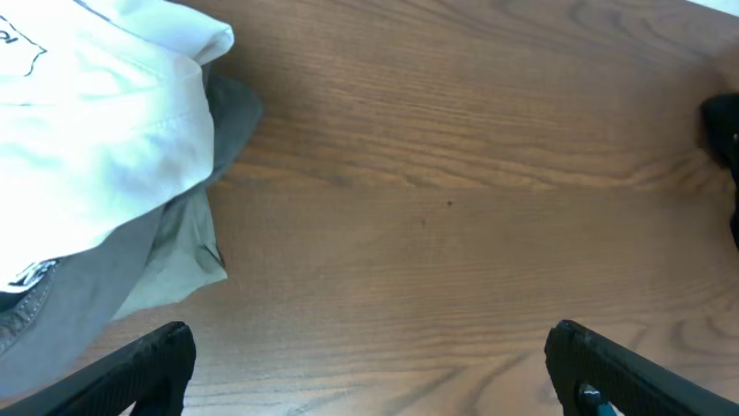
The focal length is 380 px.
up-down alignment to the white garment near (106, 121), tool frame (cm; count down as positive)	-3
tool tip to the white garment along axis (cm)	11
the white garment side relative to gripper (left/right)	left
